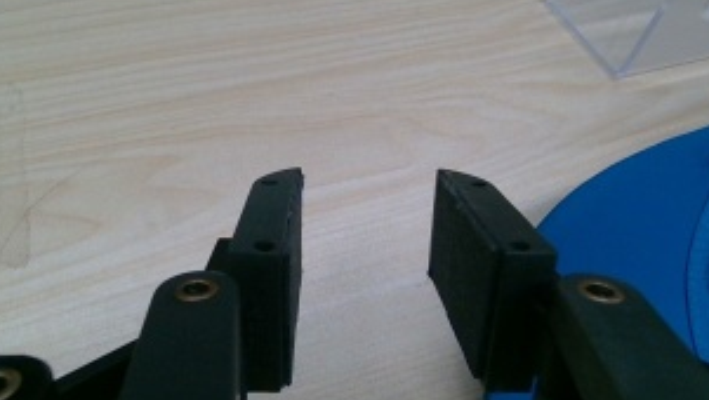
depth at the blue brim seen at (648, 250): 0.152 m.
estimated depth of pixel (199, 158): 0.191 m.
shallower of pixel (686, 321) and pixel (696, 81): Pixel (686, 321).
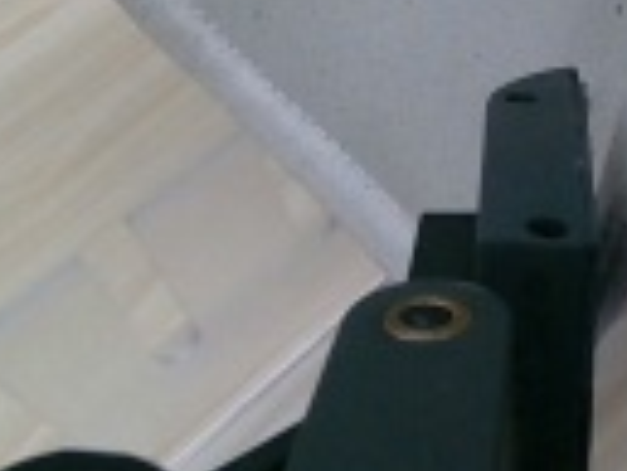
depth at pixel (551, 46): 0.153 m.
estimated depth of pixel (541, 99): 0.110 m.
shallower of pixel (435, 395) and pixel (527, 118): Pixel (435, 395).
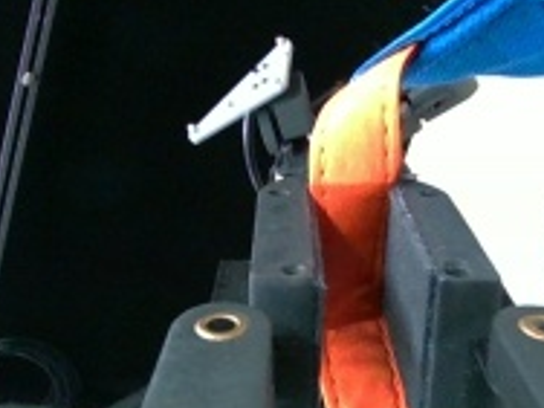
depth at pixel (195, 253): 1.306 m.
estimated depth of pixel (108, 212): 1.241 m.
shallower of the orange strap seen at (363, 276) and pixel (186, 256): The orange strap seen at (363, 276).
